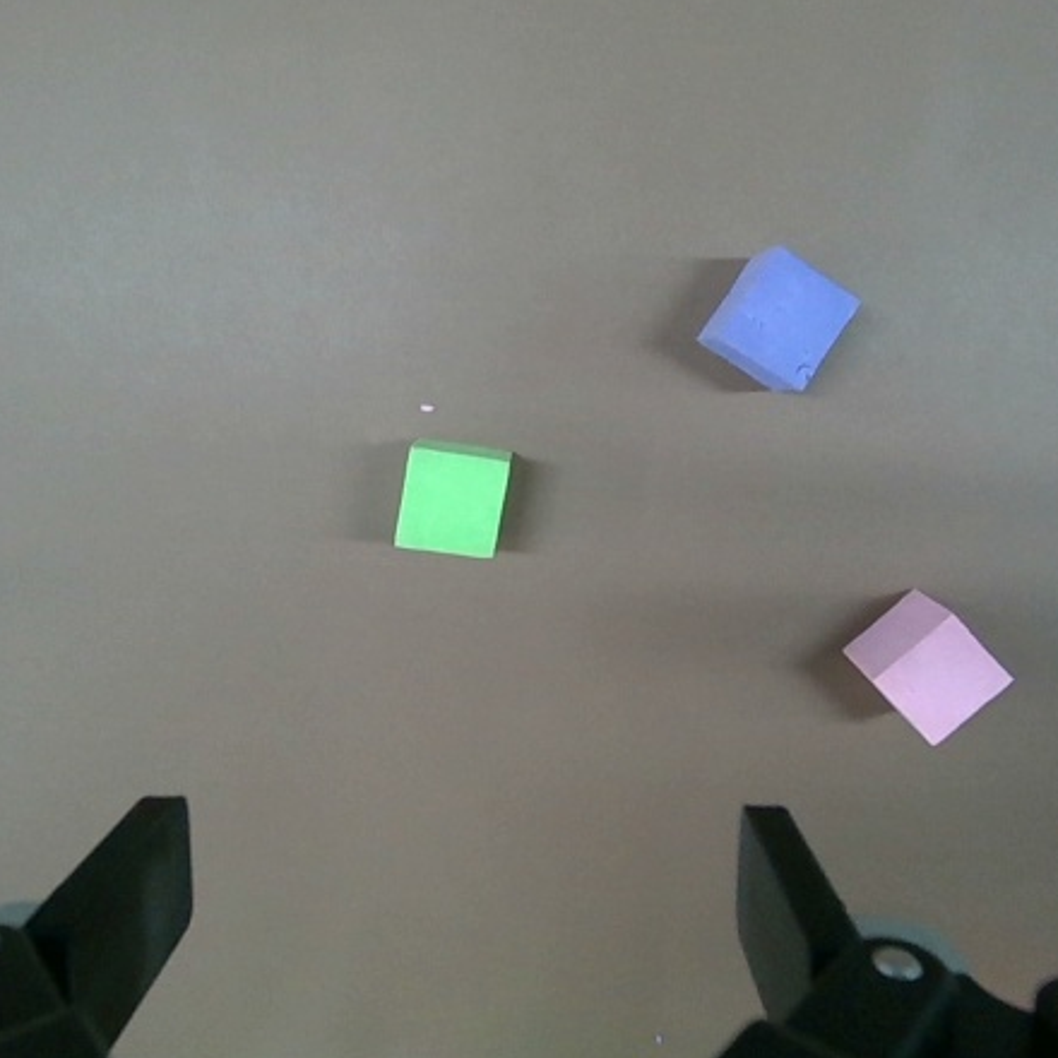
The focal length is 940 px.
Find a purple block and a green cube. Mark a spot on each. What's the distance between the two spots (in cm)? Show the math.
Purple block: at (787, 311), depth ≈ 52.7 cm
Green cube: at (455, 484), depth ≈ 54.7 cm
Difference across the image ≈ 21.3 cm
Depth difference = 54.7 − 52.7 = 2.0 cm
Total distance = √(difference across the image² + depth difference²) = √(21.3² + 2.0²) = 21.4 cm
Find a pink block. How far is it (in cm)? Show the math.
Pixel: (919, 657)
Edge pixels: (882, 617), (974, 712)
Size in pixels = √((974 − 882)² + (712 − 617)²) = 132 px
Actual size ≈ 7.8 cm
Depth = focal length × actual size / size in pixels = 940 × 7.8 / 132 = 55.5 cm
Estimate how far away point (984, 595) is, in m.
0.618
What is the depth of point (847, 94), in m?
0.569
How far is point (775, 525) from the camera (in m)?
0.610
